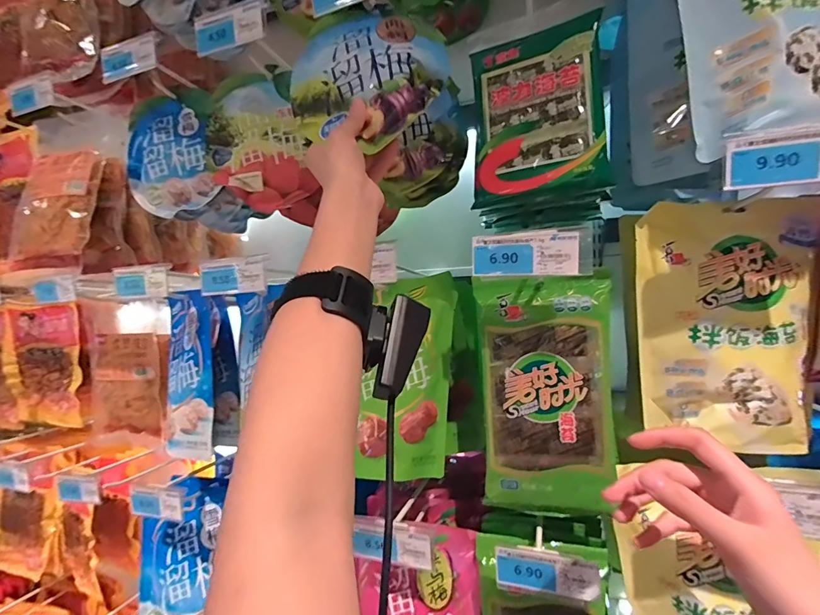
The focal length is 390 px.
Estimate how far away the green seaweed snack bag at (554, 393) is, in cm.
42.4
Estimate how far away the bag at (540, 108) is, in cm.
43.7
